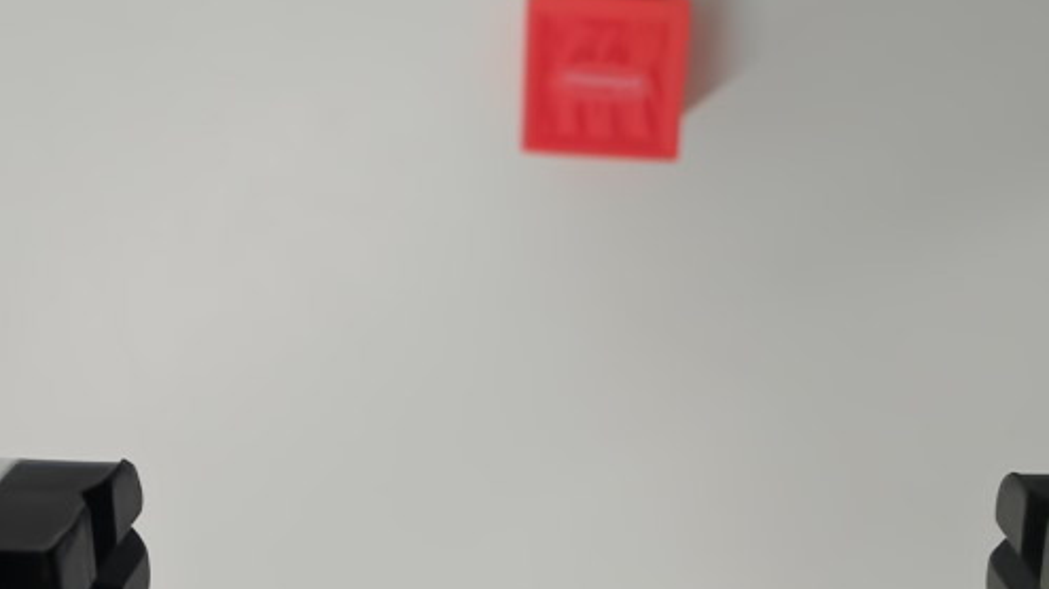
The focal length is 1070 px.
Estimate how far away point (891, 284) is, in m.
0.43
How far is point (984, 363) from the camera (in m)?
0.44
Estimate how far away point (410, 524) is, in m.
0.46
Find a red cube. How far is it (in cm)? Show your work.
Position in the image: (605, 41)
Opposite edges: (528, 65), (684, 74)
Apparent span = √((684 − 528)² + (74 − 65)²) = 156 px
True span ≈ 5.2 cm
Distance from the camera = focal length × true span / apparent span = 1070 × 5.2 / 156 = 35.7 cm
